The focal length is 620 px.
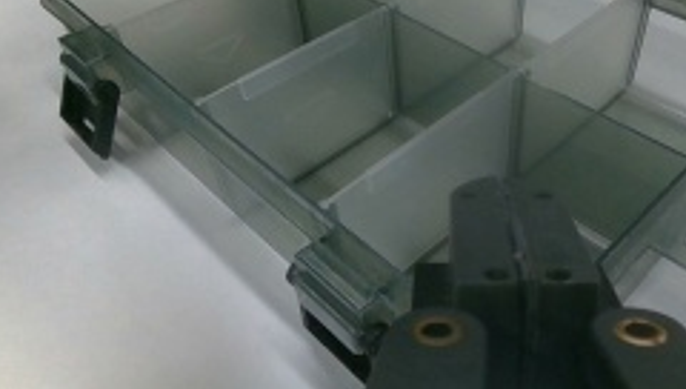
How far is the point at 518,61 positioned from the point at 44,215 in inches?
6.28

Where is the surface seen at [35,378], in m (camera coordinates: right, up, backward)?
(-0.069, -0.042, -0.156)

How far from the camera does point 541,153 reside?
0.15m

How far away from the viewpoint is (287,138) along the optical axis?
6.99 inches

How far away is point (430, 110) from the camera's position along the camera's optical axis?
0.19 metres

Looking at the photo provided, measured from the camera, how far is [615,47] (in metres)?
0.18

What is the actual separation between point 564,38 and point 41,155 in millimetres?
166

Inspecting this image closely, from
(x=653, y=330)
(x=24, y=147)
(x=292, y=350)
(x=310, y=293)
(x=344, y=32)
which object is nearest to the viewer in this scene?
(x=653, y=330)

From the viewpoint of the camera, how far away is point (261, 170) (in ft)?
0.44

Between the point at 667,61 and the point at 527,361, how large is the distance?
149mm

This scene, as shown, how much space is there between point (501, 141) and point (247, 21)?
99 mm

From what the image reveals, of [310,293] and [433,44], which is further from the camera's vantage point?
[433,44]

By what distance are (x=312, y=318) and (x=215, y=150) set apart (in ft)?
0.15

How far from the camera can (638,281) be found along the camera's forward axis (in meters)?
0.14

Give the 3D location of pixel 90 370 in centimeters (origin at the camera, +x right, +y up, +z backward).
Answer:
(-5.8, -4.1, -15.6)

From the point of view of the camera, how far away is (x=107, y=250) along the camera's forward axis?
182 millimetres

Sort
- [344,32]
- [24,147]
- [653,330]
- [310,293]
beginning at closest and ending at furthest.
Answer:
1. [653,330]
2. [310,293]
3. [344,32]
4. [24,147]

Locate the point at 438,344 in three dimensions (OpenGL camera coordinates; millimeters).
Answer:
(10, -16, -65)

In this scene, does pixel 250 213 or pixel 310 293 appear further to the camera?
pixel 250 213

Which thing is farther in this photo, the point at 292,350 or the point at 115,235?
the point at 115,235

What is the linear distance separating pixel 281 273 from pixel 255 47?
0.09 m

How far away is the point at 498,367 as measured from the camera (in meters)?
0.07

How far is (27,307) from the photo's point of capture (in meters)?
0.17
